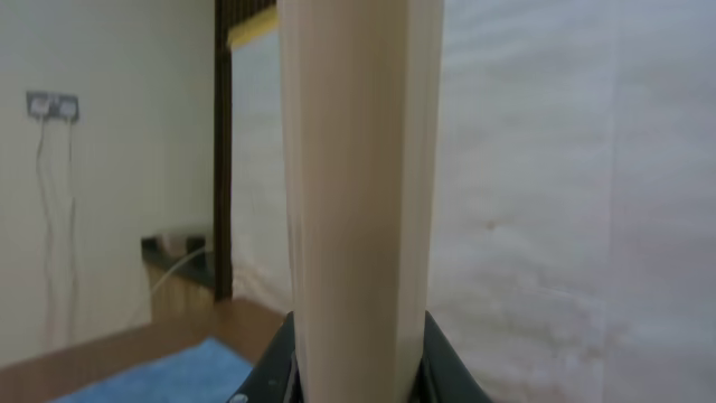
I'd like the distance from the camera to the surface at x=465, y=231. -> 55.2 centimetres
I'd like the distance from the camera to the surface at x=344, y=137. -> 5.6 centimetres
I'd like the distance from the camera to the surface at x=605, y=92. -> 43.1 centimetres
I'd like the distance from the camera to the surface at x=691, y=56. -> 38.1 centimetres
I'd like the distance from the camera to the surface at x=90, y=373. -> 61.8 centimetres
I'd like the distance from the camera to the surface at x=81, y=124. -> 148.2 centimetres
